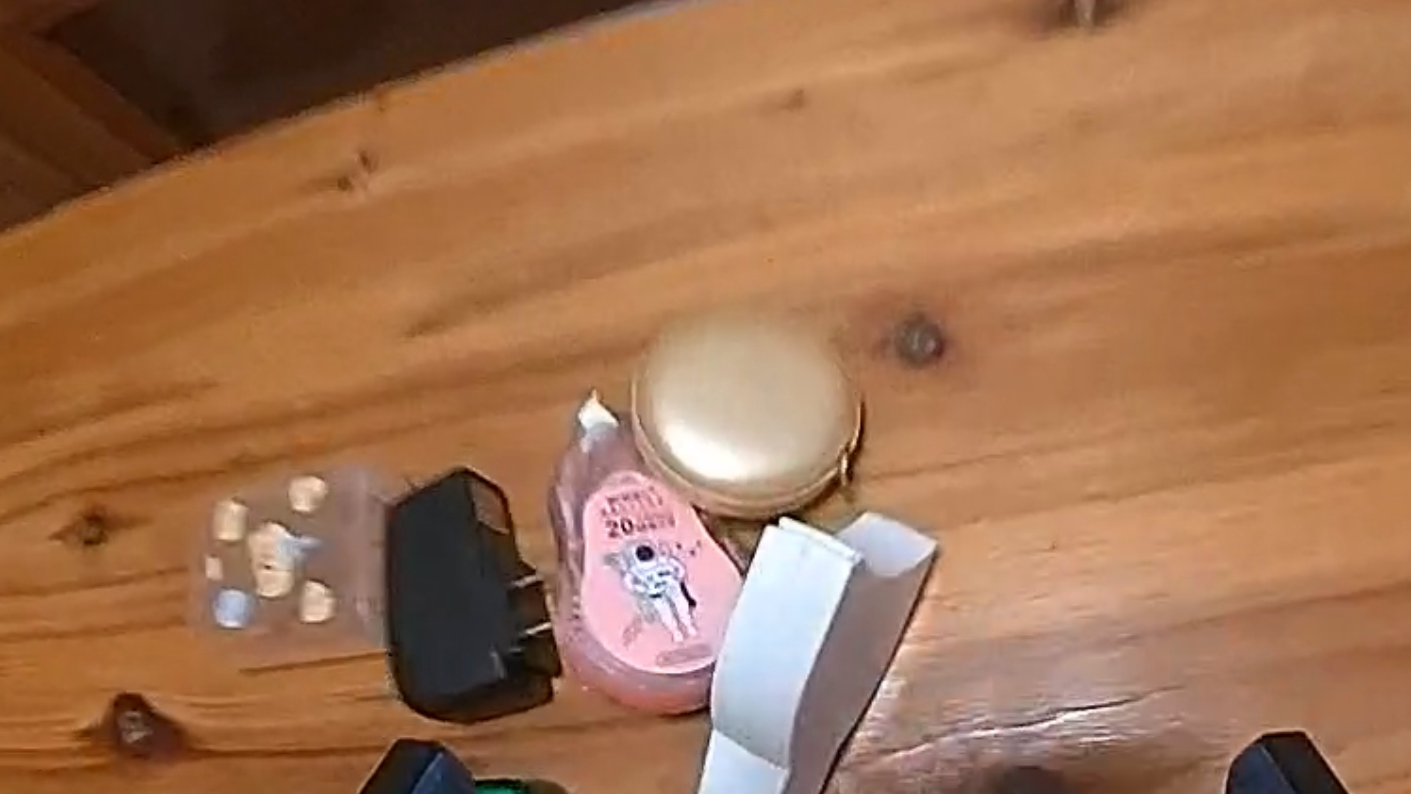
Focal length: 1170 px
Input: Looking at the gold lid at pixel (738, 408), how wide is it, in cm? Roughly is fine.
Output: ~5 cm.
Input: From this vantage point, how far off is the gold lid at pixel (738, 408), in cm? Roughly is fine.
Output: ~27 cm.
